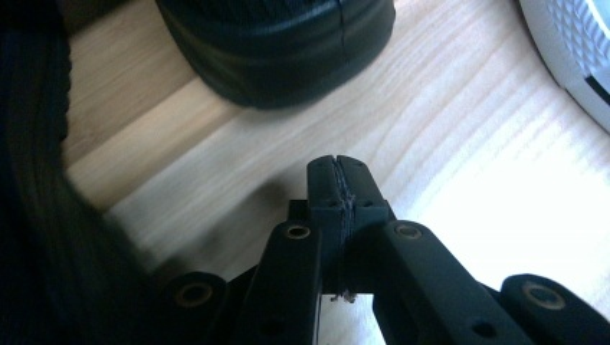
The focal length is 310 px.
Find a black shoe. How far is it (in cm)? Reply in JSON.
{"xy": [278, 46], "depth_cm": 9.1}
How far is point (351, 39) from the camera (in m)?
0.100
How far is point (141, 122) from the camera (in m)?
0.131
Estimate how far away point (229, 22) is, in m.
0.089
